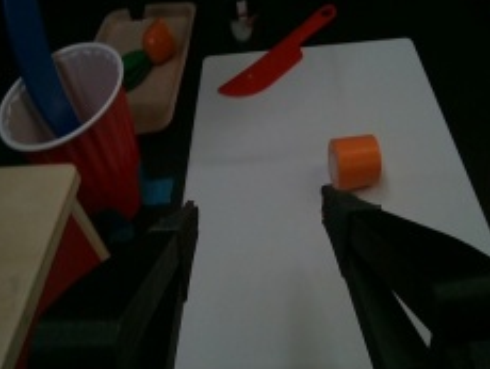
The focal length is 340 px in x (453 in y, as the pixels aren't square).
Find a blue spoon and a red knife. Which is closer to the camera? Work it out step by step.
Blue spoon: at (28, 30), depth ≈ 26.6 cm
Red knife: at (275, 56), depth ≈ 42.8 cm
Compare the depths: 26.6 < 42.8
Closer to the camera: blue spoon
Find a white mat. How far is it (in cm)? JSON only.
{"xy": [301, 286], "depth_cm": 27.6}
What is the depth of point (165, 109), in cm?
39.9
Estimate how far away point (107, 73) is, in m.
0.295
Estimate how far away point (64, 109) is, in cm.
28.2
